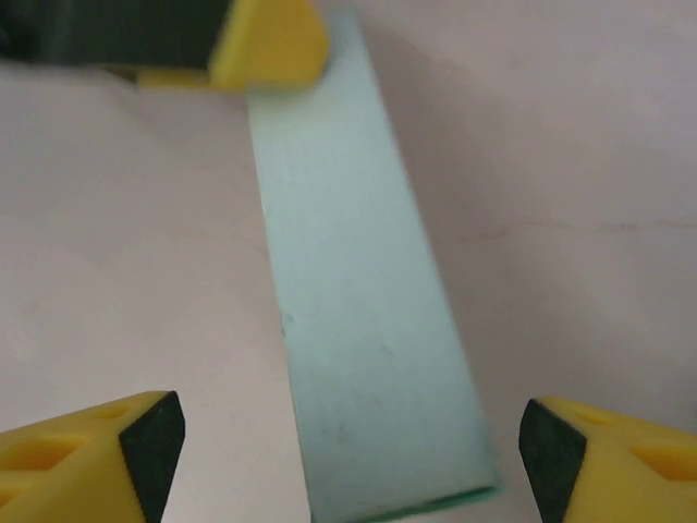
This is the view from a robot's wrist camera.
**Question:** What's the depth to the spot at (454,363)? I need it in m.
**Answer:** 0.098 metres

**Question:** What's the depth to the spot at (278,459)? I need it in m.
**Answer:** 0.188 metres

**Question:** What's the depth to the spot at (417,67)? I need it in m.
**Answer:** 0.269 metres

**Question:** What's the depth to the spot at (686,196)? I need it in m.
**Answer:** 0.220 metres

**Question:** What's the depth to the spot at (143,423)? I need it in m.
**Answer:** 0.078 metres

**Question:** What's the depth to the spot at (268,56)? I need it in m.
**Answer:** 0.110 metres

